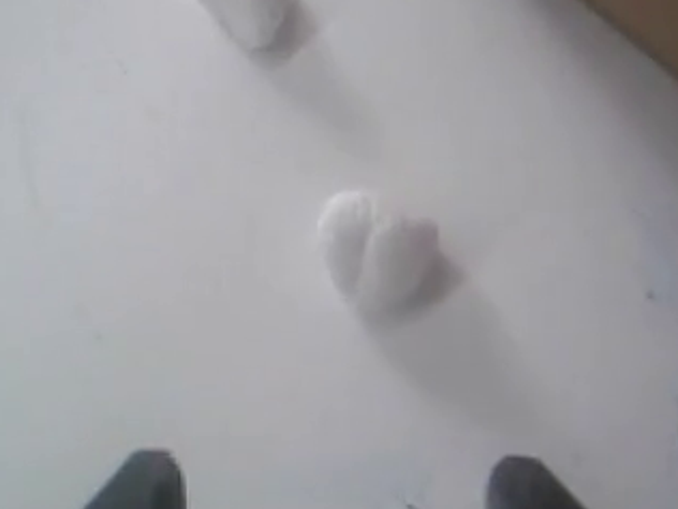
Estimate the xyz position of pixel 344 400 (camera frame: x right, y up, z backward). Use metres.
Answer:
(0.001, -0.025, -0.184)

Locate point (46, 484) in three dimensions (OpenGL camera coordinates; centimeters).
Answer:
(-5.1, -4.0, -18.4)

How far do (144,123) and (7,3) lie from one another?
37mm

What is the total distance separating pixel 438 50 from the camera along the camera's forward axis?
19.7 centimetres

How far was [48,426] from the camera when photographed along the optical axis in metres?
0.19

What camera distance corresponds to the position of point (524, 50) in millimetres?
197

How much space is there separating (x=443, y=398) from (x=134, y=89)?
0.265 ft

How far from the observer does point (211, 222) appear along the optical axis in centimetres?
19.2

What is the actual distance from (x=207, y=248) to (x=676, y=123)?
88mm

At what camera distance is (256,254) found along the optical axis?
0.19 meters

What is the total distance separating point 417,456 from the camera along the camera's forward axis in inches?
7.16

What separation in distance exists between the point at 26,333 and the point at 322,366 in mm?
53

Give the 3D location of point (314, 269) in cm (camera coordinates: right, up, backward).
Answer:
(-0.4, -0.3, -18.9)

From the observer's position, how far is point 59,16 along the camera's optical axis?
0.663 ft

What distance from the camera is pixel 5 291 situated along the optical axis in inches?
7.52

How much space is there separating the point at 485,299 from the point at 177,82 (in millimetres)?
70

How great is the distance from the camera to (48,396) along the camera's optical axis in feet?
0.61

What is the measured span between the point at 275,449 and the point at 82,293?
0.147 ft
